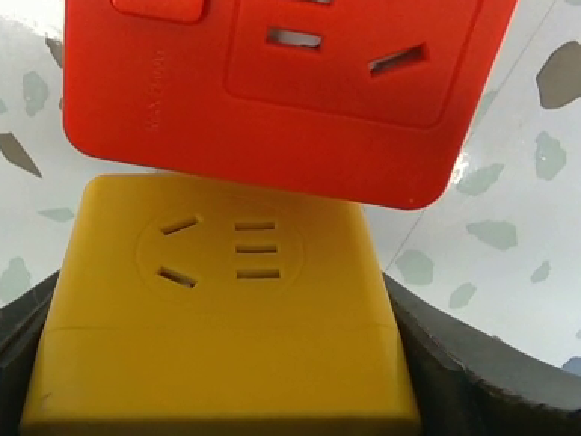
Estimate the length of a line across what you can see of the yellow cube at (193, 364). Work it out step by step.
Actual size ~ 5.7 cm
Edge pixels: (36, 364), (405, 364)
Size in the image = 405 - 36 = 369 px
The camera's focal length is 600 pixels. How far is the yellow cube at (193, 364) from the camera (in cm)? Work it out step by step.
Distance from the camera = focal length * actual size / size in the image = 600 * 5.7 / 369 = 9.3 cm
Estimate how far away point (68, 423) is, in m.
0.084
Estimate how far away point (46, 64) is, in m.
0.174
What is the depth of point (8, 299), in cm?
21.7
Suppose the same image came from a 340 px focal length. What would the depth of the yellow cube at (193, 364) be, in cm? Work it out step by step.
Distance from the camera = focal length * actual size / size in the image = 340 * 5.7 / 369 = 5.3 cm
